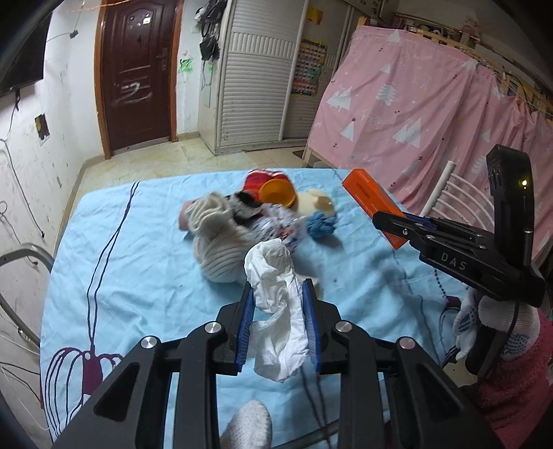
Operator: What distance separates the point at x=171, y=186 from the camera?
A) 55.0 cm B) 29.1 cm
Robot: B)
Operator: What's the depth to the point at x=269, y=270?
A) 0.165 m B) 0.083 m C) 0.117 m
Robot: C)
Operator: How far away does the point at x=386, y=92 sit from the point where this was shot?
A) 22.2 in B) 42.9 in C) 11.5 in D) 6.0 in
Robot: B)
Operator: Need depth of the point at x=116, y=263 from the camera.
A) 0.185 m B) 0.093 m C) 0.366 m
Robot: A)
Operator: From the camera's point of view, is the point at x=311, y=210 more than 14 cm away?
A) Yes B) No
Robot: A)
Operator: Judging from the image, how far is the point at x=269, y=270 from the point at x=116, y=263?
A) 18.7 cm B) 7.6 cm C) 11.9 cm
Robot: A)
